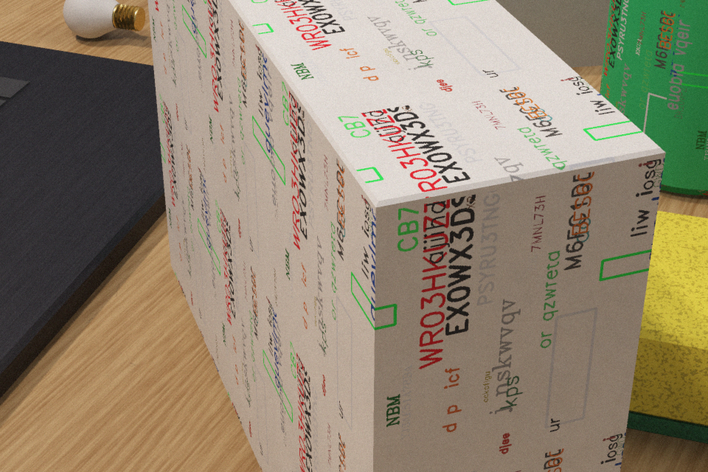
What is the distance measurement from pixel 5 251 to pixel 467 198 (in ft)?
0.875

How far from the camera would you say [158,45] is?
43.7cm

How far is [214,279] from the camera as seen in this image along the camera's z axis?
0.418 metres

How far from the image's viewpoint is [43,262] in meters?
0.477

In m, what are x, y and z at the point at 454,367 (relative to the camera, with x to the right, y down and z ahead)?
(0.021, 0.027, 0.280)

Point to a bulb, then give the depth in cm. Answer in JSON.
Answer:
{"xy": [101, 17], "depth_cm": 64.6}

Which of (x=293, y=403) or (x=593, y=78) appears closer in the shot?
(x=293, y=403)

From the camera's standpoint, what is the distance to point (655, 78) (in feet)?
1.684

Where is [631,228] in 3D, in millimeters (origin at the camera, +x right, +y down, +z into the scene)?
(56, -2, 277)

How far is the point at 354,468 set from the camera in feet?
0.991

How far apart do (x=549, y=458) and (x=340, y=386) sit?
5.0 centimetres

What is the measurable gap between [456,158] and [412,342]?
3.8 cm

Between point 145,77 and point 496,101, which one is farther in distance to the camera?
point 145,77

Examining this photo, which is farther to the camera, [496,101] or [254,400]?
[254,400]

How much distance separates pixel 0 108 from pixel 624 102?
257 mm

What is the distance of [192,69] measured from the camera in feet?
1.282

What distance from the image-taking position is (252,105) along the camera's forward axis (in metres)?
0.330

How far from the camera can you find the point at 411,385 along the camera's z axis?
27.9 centimetres
